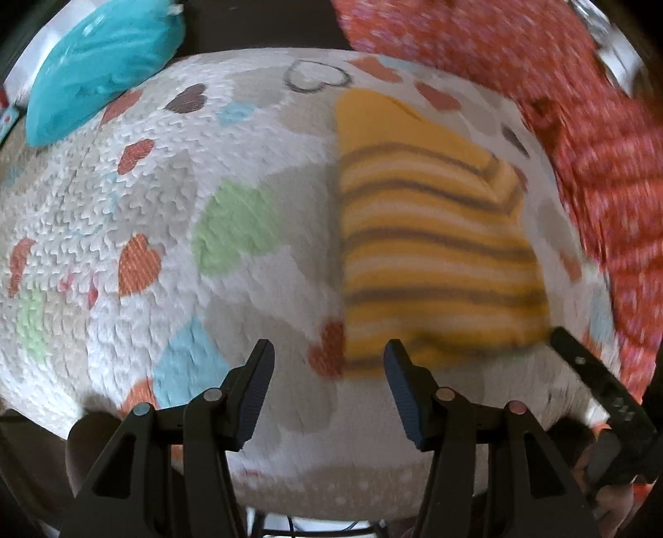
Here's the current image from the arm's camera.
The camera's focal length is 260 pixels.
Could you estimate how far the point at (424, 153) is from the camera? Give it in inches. 7.4
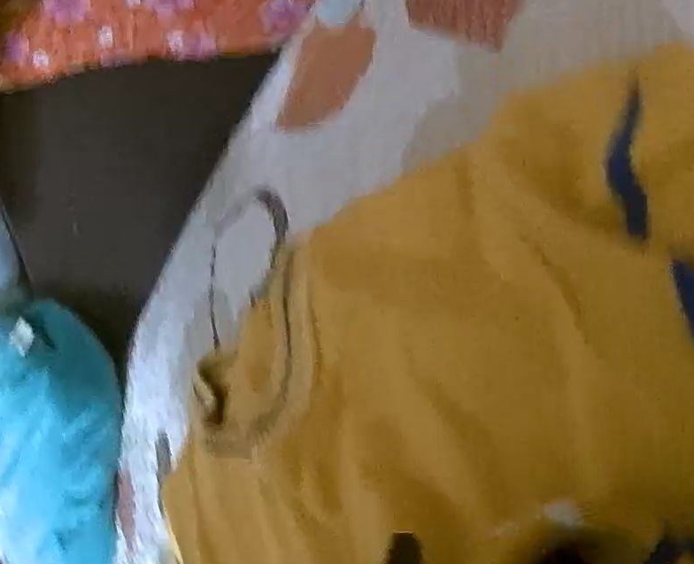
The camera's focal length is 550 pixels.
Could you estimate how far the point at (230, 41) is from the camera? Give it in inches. 14.4
